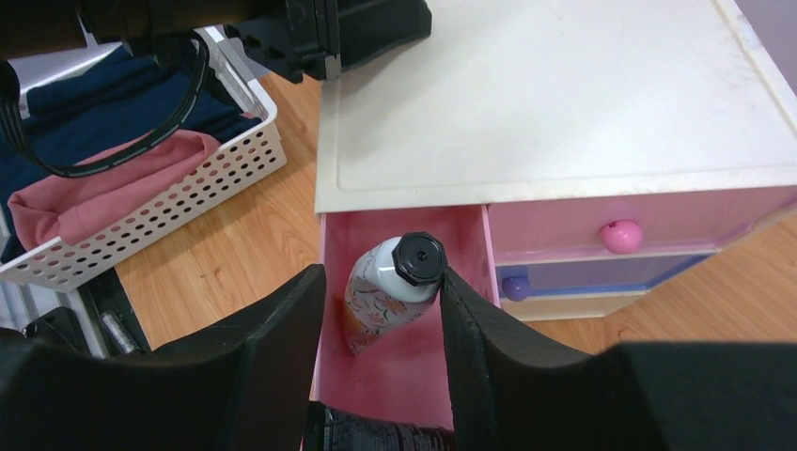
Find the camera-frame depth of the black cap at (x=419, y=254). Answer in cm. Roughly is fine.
13 cm
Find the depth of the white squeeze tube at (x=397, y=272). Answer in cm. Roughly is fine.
13 cm
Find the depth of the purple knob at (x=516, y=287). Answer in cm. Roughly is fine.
27 cm
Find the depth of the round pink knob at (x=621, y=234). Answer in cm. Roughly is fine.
20 cm
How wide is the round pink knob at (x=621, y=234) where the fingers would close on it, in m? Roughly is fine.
0.02 m
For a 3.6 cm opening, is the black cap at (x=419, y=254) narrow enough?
yes
